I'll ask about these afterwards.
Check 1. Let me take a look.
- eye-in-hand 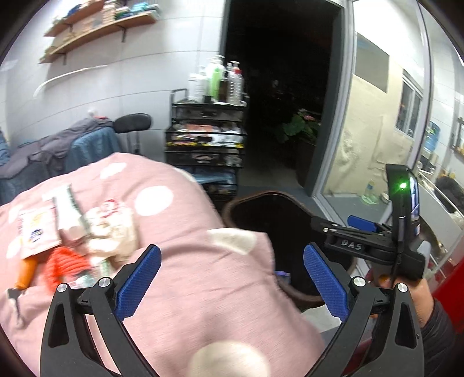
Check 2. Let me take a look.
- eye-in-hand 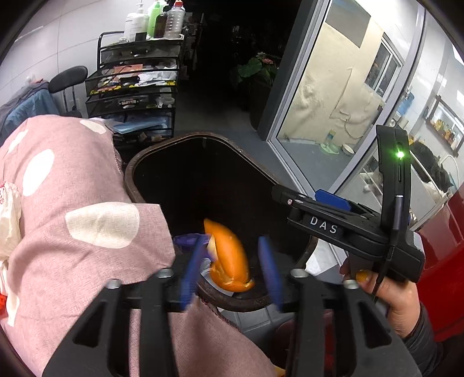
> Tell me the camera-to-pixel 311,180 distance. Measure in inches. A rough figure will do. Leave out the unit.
52
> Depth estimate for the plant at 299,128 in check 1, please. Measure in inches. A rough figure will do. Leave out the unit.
72
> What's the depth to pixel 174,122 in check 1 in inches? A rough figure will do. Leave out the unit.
29
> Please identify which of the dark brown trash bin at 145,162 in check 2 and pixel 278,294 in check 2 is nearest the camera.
pixel 278,294 in check 2
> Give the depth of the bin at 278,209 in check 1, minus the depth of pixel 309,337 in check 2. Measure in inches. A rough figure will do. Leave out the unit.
18
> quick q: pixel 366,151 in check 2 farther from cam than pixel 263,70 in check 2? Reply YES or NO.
NO.
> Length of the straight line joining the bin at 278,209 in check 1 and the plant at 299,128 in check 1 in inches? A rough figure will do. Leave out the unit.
67
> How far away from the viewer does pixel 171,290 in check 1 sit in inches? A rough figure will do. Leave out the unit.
6
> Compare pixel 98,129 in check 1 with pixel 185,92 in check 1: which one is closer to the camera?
pixel 98,129 in check 1
